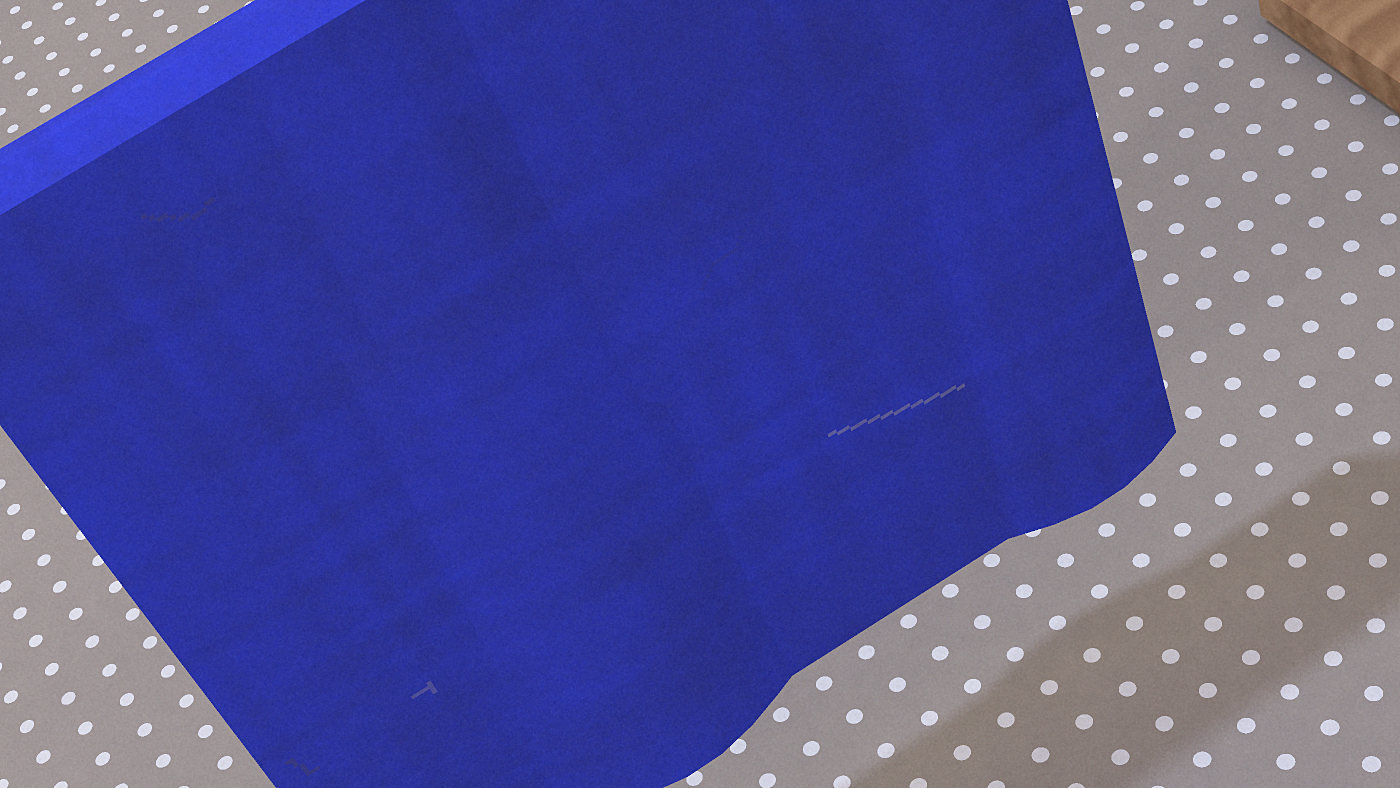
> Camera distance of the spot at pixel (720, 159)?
28.7 cm
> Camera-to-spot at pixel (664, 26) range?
27.2 cm
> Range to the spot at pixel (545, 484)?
29.9 cm
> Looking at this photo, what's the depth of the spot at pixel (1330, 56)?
43.8 cm
